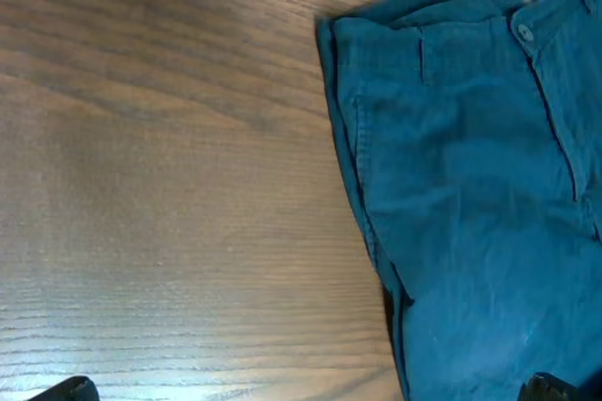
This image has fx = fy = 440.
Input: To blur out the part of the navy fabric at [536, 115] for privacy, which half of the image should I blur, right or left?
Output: right
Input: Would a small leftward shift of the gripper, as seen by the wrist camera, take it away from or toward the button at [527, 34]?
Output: away from
